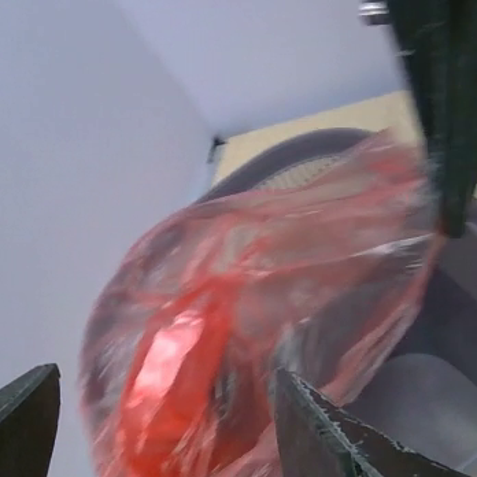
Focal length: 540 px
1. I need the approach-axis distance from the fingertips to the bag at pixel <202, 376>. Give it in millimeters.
94 mm
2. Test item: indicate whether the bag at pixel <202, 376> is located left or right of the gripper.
Right
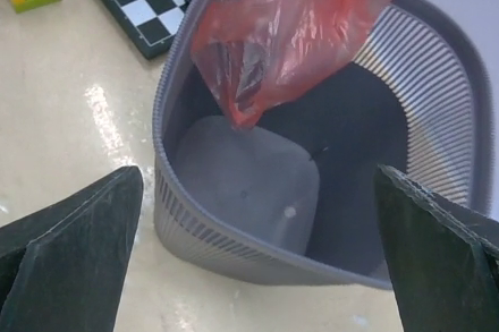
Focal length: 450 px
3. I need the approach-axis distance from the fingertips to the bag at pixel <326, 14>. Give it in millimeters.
163 mm
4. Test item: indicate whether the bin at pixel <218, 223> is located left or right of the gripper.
Left
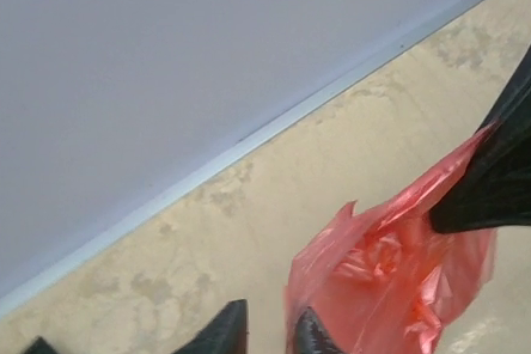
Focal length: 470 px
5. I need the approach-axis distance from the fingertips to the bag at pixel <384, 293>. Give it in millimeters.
20 mm
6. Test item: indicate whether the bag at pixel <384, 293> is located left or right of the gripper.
Right
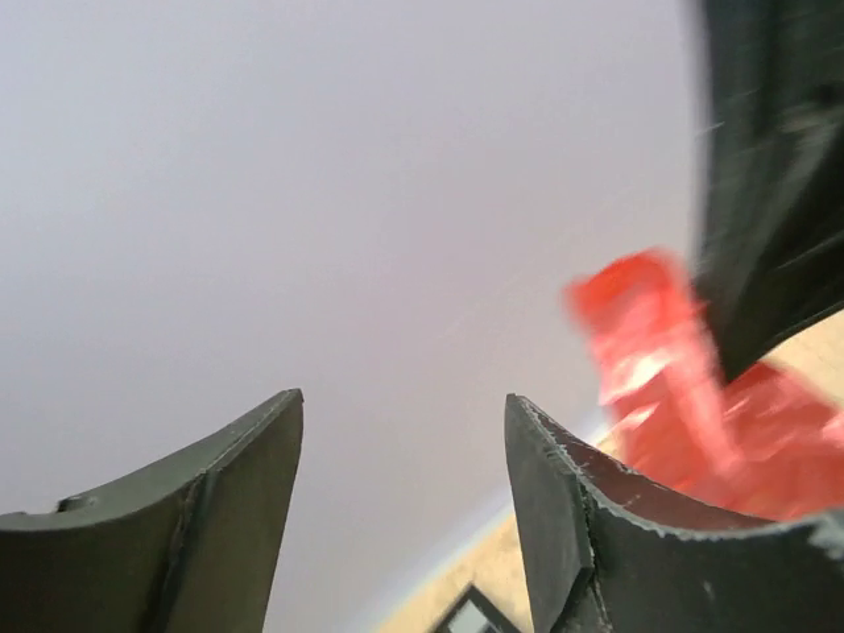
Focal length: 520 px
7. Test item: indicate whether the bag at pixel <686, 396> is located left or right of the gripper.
Right
